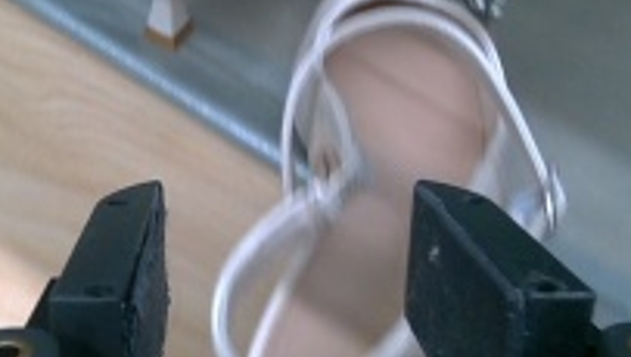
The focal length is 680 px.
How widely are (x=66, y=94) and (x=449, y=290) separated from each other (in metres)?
0.21

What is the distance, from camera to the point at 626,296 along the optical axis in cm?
24.7

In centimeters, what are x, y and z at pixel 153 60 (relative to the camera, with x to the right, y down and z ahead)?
(-6.7, -4.9, 27.3)

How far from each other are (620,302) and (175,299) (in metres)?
0.15

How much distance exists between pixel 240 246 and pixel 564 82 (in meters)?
0.15

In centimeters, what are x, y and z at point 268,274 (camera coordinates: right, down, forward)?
(-1.7, 3.4, 23.6)

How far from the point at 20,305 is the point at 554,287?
194 mm

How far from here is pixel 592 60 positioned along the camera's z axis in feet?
0.99

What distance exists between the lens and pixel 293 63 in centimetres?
28.1

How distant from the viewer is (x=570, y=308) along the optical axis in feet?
0.25

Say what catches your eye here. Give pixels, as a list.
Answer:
- sandal (383, 265)

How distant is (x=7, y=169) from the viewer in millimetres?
245

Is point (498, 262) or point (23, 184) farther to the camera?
point (23, 184)

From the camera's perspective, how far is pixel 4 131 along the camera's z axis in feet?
0.83

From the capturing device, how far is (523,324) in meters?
0.07

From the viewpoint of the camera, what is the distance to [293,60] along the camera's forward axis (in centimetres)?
28.2

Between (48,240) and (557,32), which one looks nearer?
(48,240)

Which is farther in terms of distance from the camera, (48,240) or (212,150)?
(212,150)
